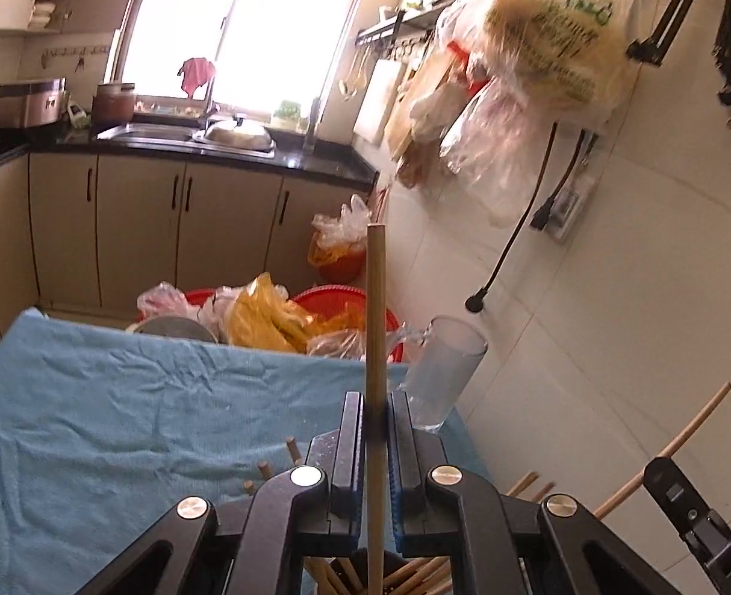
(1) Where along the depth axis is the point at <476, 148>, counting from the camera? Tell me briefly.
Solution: Approximately 22.6 in.
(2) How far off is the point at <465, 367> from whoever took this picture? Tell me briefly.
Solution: It's 17.1 in away.
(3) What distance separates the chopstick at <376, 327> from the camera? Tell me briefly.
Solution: Maybe 4.4 in.
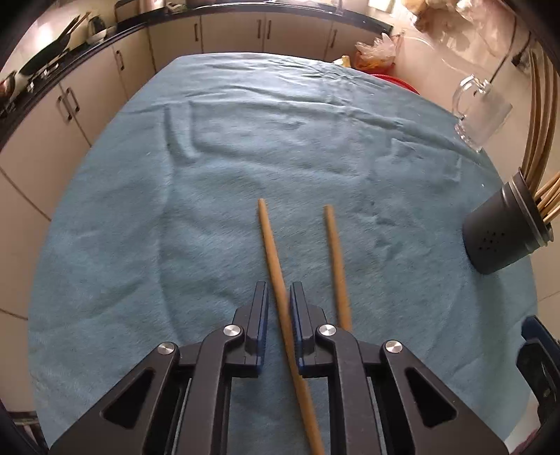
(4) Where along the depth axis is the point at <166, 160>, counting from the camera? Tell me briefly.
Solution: Approximately 6.5 in.
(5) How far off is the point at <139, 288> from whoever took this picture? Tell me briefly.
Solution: It's 4.6 in away.
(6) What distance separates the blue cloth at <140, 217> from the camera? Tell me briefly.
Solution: Maybe 5.5 in.
